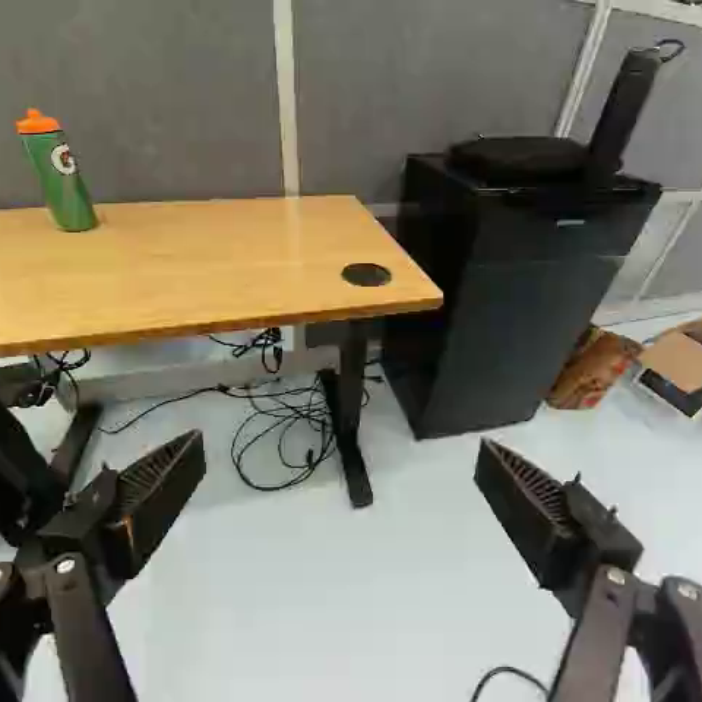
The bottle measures 7.4 cm across.
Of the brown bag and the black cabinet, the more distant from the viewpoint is the brown bag.
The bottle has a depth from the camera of 69.4 cm.
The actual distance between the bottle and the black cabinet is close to 97.3 cm.
